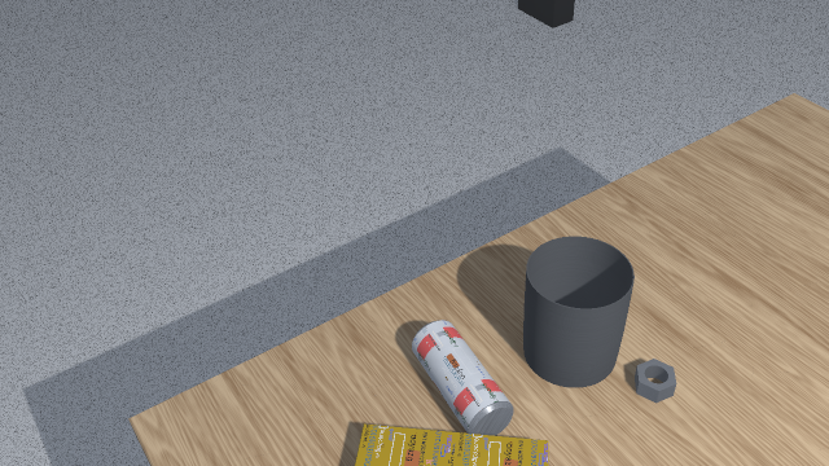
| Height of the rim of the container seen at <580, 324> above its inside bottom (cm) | 12.2 |
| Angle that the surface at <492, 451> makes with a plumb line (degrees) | 90 |
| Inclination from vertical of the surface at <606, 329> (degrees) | 1 |
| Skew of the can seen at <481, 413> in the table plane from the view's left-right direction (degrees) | 63 |
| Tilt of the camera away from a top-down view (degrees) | 49 |
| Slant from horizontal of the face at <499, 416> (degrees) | 90 |
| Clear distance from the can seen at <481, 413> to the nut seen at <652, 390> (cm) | 14.1 |
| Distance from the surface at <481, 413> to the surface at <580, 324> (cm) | 13.3 |
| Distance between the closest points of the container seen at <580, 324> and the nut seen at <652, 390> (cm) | 2.3 |
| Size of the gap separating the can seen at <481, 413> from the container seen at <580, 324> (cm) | 5.7 |
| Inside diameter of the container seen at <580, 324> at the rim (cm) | 10.7 |
